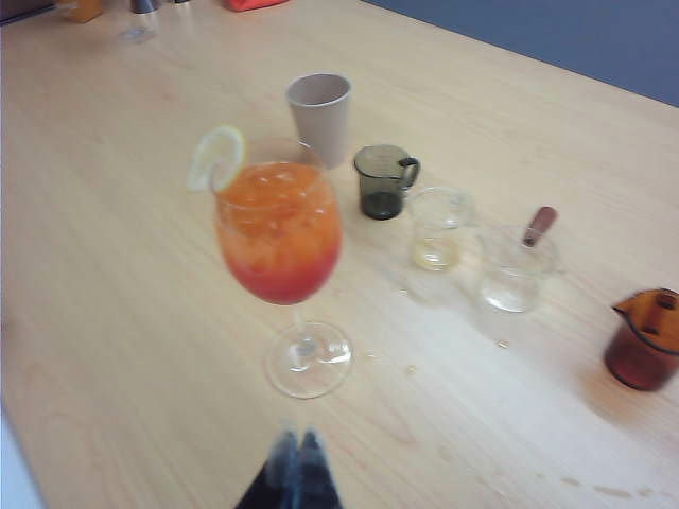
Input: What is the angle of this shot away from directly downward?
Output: 43°.
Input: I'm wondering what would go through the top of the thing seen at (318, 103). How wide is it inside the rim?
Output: 6.7 centimeters.
